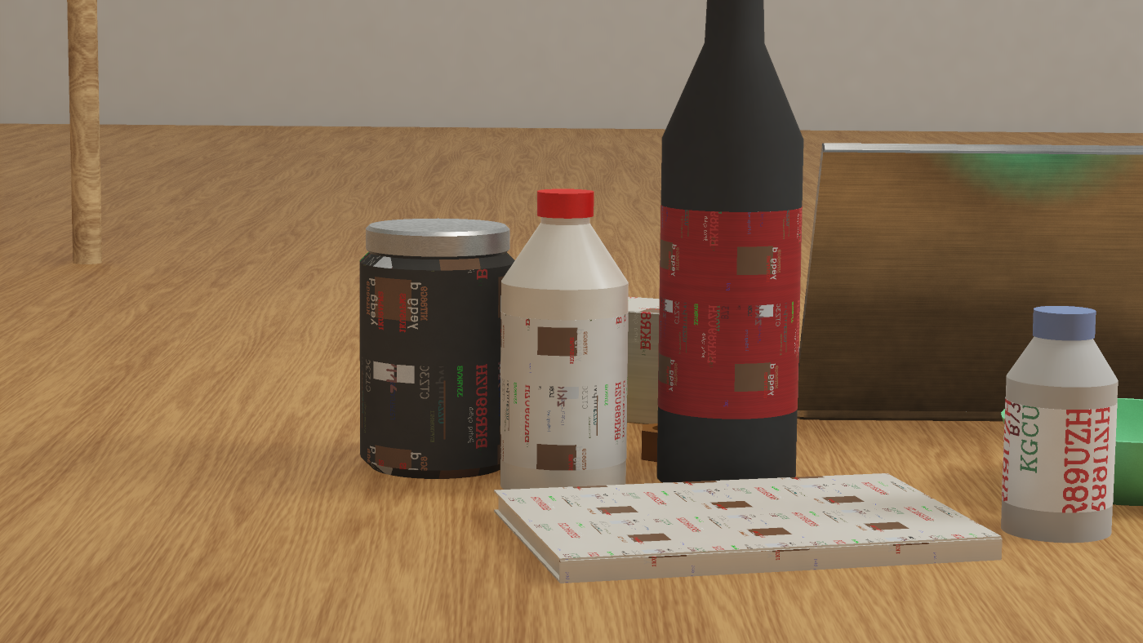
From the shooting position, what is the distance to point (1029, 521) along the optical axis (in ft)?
3.640

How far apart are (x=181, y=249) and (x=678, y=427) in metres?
1.214

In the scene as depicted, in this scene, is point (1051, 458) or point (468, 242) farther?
point (468, 242)

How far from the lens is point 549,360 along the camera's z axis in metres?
1.182

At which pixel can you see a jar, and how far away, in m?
(432,347), 1.221 m

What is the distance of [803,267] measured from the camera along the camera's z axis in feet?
7.310

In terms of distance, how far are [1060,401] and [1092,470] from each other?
39 millimetres

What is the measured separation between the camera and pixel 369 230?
1.240m

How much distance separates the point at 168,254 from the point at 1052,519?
4.451ft

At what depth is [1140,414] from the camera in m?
1.267

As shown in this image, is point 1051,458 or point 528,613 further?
point 1051,458

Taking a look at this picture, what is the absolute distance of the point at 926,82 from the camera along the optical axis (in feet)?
14.873

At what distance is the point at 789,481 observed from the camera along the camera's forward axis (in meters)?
1.185

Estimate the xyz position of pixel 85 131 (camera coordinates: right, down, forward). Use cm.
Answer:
(-46.6, -18.2, 218.0)

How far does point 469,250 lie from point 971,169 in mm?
293

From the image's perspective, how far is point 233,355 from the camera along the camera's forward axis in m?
1.653

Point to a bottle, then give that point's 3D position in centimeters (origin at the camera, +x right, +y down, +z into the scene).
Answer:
(1060, 432), at (23.6, 5.4, 109.7)

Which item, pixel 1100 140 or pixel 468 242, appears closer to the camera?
pixel 468 242

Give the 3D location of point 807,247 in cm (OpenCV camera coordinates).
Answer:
(25.0, -7.8, 240.4)
